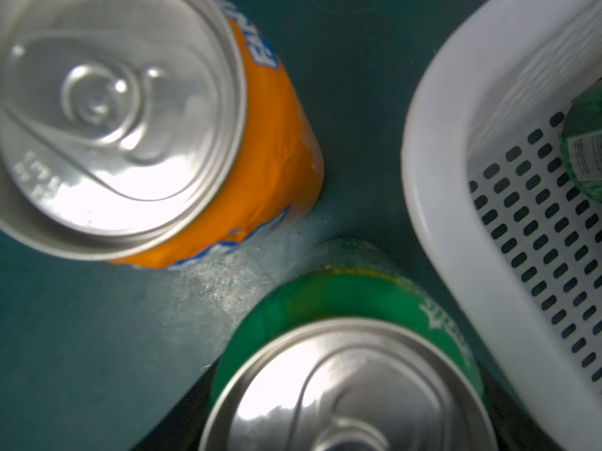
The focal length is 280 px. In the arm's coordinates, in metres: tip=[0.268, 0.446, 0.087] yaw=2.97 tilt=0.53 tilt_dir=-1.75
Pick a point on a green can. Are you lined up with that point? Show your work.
Green can: pixel (347, 349)
Going straight down, the gripper lands at: (340, 304)
Offset right in the image ≈ 0.001 m
Offset up in the image ≈ 0.020 m (as if seen from straight overhead; perspective puts the point's pixel below the landing spot)
Image right, in the arm's axes = (cos(yaw), sin(yaw)) = (cos(2.97), sin(2.97)) = (-0.985, 0.171)
Image up, in the arm's axes = (-sin(yaw), cos(yaw)) = (-0.171, -0.985)
Move = offset right × image right + offset up × image up = 0.001 × (-0.985, 0.171) + 0.020 × (-0.171, -0.985) = (-0.004, -0.020) m
Target = tip + move = (0.268, 0.446) + (-0.004, -0.020) = (0.264, 0.426) m
Distance to move = √((-0.004)² + (-0.020)²) = 0.02040 m
Lined up (within 0.02 m)? 0.02040 ≥ 0.02, so no
